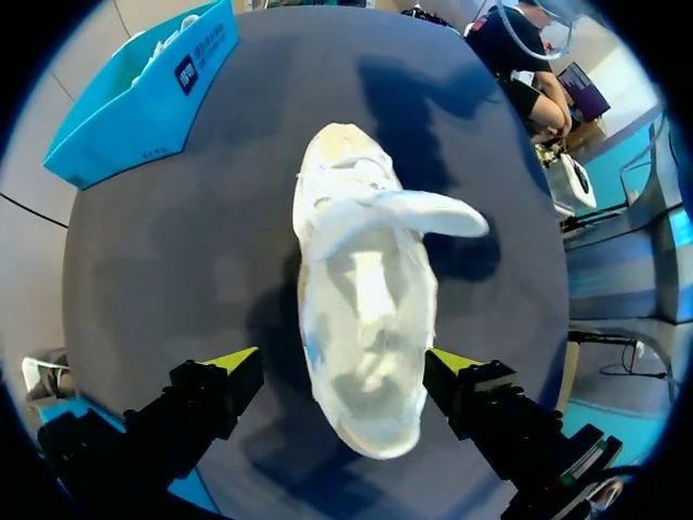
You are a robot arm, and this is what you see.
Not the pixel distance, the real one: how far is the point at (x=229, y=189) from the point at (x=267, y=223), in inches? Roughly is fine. Roughly 3 in
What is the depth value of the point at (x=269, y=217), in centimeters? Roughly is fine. Roughly 23 cm
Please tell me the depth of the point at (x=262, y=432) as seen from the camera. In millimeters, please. Roughly 196 mm
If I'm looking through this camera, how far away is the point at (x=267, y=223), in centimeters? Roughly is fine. Roughly 23 cm
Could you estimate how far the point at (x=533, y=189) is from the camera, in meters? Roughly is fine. Roughly 0.29 m
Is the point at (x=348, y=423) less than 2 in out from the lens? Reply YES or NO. NO
